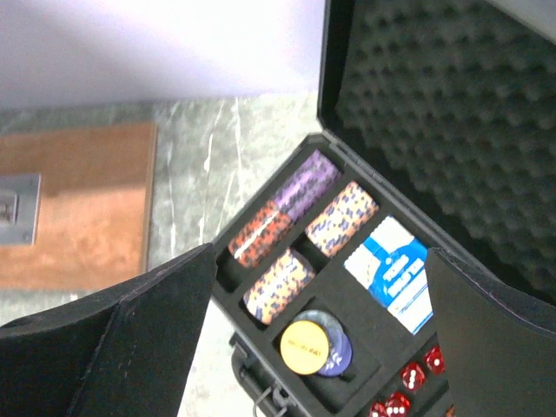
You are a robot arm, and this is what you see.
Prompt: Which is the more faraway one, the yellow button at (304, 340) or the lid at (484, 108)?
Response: yellow button

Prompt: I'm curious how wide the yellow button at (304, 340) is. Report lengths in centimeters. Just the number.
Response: 4.7

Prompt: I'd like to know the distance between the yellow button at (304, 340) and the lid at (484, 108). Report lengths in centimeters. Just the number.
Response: 25.9

